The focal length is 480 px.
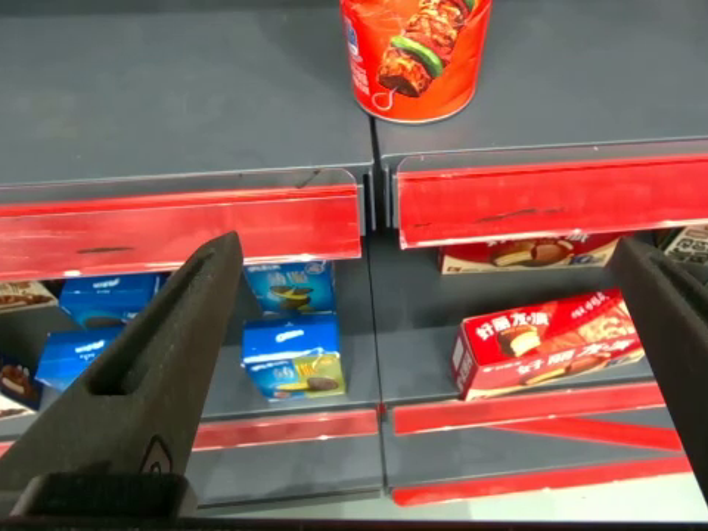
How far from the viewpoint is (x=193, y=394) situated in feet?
0.324

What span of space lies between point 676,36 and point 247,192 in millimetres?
286

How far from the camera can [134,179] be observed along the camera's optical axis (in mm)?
247

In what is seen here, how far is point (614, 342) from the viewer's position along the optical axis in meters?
0.525

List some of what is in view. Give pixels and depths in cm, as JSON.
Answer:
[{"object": "red can", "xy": [413, 53], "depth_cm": 23.5}]

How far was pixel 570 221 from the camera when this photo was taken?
26.7 centimetres

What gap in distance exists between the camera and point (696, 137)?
0.244m

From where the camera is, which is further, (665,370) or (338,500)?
(338,500)

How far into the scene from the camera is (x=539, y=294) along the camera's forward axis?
659 millimetres

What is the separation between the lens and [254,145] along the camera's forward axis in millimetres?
258

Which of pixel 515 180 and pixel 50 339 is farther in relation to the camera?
pixel 50 339

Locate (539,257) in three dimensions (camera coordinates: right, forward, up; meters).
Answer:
(0.261, 0.657, 0.011)

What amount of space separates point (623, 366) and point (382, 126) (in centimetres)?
50.6

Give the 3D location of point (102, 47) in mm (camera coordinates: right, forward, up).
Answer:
(-151, 303, 132)

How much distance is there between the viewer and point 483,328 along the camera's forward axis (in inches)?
20.67

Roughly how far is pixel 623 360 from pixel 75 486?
64.1cm

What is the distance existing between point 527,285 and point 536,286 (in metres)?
0.013
